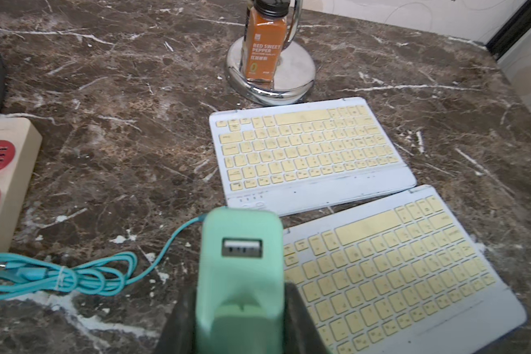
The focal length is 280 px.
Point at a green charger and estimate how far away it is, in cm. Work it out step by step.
Location: (242, 255)
Edge pixels: (196, 298), (284, 300)
Size in the image = √((284 - 196)² + (300 - 298)²) = 88 px
True size ≈ 2.4 cm
Depth = focal length × true size / size in the image = 280 × 2.4 / 88 = 7.6 cm
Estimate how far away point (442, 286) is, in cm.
28.2
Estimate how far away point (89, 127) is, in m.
0.342
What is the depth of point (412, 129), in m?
0.412
